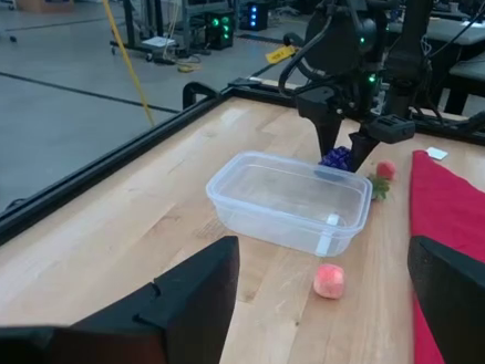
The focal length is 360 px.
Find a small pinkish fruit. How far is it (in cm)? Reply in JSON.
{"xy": [330, 280], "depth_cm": 32.4}
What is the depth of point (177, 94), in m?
3.227
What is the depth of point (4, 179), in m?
1.932
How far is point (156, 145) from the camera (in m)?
0.560
